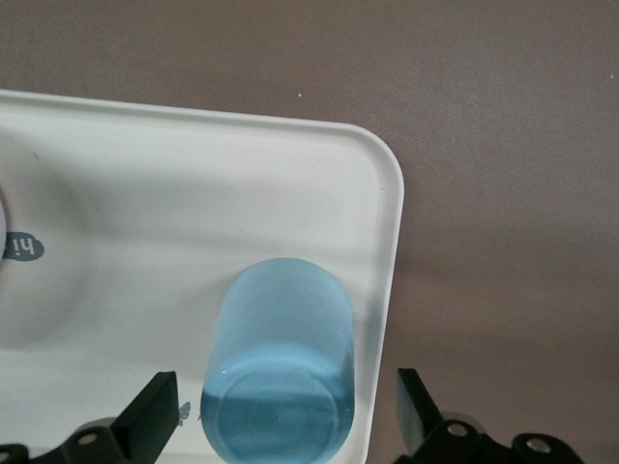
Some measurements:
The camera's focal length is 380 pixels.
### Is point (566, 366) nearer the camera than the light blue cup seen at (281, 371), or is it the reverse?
the light blue cup seen at (281, 371)

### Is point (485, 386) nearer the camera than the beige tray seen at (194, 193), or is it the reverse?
the beige tray seen at (194, 193)

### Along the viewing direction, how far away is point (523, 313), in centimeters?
22 centimeters

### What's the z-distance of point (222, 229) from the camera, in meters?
0.20 meters

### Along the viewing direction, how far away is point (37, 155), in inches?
7 inches

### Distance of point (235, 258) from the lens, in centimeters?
20 centimeters

